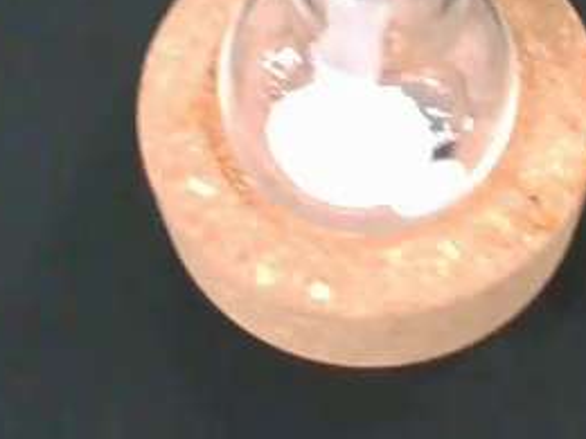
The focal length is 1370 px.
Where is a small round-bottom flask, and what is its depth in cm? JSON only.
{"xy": [366, 61], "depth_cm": 20.3}
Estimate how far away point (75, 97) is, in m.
0.263
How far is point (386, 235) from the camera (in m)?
0.219
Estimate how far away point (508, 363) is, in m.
0.241
